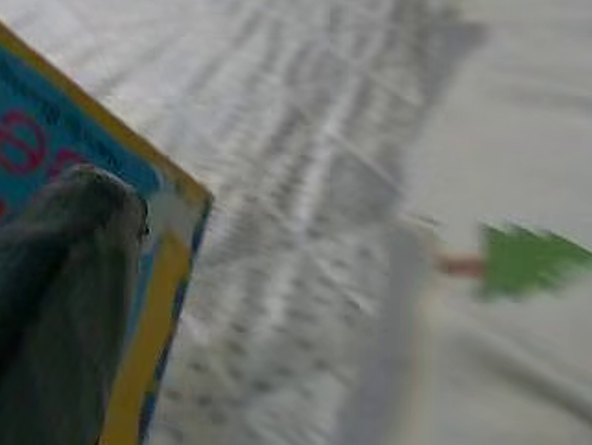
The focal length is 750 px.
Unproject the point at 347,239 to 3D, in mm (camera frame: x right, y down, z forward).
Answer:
(35, 11, 505)

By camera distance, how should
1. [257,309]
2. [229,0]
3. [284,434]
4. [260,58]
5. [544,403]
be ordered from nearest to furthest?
1. [544,403]
2. [284,434]
3. [257,309]
4. [260,58]
5. [229,0]

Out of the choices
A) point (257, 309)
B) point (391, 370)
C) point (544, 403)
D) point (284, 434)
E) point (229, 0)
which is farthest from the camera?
point (229, 0)

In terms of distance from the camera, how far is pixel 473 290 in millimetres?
286

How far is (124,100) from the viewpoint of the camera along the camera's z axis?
25.51 inches

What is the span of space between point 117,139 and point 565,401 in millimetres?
202

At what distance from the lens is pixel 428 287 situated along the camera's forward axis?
11.87 inches

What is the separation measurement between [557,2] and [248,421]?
0.31 meters

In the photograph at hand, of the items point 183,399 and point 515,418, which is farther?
point 183,399

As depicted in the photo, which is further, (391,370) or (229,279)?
(229,279)

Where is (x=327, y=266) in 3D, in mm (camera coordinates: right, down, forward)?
(20, 28, 479)

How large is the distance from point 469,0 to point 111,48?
1.160 feet

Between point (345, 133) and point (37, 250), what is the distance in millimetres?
558

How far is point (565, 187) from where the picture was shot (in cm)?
30.9

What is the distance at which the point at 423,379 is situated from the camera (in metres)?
0.28

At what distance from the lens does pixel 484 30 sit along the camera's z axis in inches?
18.77

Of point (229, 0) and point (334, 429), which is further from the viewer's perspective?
point (229, 0)

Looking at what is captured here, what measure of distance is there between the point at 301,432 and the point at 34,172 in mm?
182

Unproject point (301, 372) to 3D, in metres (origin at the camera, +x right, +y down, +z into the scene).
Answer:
(0.003, 0.079, 0.404)

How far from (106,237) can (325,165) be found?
49.8 centimetres

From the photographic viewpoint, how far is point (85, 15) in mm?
806

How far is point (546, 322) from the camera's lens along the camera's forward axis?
0.865ft

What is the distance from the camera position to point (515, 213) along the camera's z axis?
1.015ft
